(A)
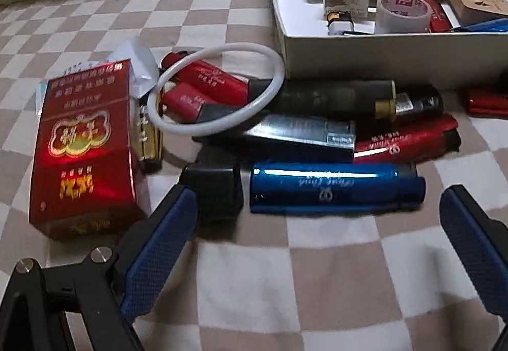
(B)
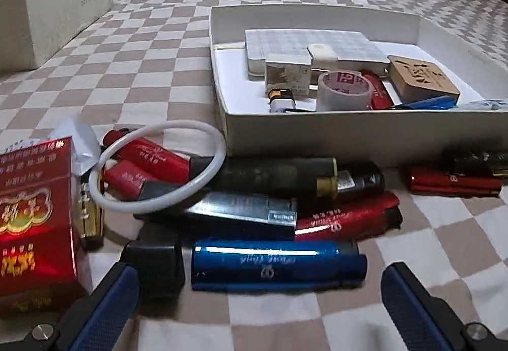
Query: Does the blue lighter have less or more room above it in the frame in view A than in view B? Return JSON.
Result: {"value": "less"}
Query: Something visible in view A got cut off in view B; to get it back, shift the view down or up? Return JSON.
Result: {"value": "down"}
